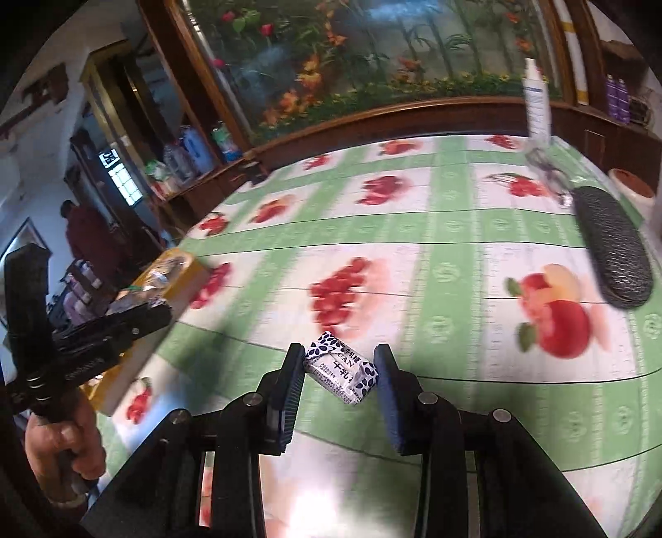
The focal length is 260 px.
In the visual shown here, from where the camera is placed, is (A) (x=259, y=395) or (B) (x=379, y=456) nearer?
(A) (x=259, y=395)

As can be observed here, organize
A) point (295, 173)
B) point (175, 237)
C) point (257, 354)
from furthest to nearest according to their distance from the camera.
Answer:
1. point (175, 237)
2. point (295, 173)
3. point (257, 354)

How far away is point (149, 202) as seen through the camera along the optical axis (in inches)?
72.79

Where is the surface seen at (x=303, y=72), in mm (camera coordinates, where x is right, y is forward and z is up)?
(-168, 916, 1042)

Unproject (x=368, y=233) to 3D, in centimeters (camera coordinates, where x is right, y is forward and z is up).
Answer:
(3.4, 28.4, 5.9)

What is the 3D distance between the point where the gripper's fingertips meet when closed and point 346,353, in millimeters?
4

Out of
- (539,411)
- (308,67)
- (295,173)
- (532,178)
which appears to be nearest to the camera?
(539,411)

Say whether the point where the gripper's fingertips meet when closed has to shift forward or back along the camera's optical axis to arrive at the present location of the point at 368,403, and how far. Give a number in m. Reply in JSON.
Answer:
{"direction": "forward", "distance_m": 0.026}

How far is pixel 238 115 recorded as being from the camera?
1200mm

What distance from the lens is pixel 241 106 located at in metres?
1.17

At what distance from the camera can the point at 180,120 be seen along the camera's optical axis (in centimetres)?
144.9

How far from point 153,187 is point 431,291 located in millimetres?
2290

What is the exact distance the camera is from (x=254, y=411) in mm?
70

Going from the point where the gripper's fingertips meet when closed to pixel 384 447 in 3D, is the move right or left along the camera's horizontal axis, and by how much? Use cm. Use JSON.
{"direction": "right", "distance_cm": 2.7}

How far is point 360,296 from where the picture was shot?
0.731ft

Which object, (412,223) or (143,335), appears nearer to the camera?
(143,335)

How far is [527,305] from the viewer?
15.4cm

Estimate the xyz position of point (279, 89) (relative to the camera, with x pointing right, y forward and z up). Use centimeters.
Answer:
(-31.1, 102.9, 103.7)

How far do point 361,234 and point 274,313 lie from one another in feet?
0.43

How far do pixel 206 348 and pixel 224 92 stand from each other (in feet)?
5.12

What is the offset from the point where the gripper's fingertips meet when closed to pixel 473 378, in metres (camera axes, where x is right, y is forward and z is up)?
(0.086, 0.010, -0.024)

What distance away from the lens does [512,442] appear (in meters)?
0.05

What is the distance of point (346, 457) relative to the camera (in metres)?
0.13

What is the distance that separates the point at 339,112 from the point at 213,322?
1.21 meters

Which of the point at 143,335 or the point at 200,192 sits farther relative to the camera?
the point at 200,192

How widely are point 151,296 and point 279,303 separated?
8.33 inches

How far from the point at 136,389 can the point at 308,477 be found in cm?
27.7
